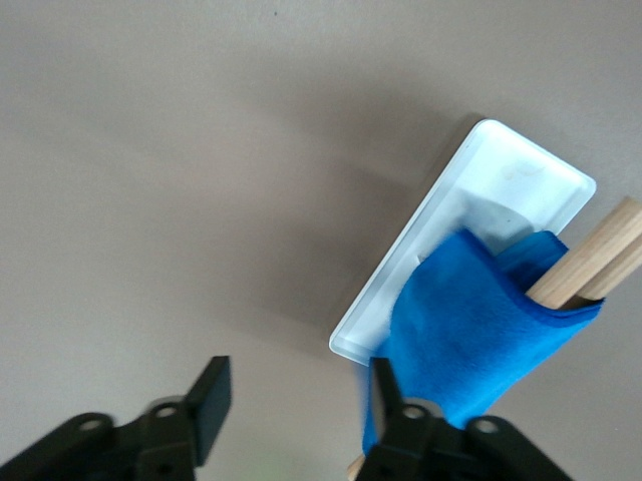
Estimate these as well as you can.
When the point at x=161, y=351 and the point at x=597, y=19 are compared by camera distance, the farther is the point at x=161, y=351.
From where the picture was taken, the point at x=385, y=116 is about 284 millimeters away.
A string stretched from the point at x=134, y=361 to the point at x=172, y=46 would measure 301 millimeters.
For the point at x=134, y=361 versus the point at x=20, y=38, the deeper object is the point at x=134, y=361.
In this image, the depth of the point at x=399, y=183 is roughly 305 millimeters.
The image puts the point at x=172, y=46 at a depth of 268 millimeters.
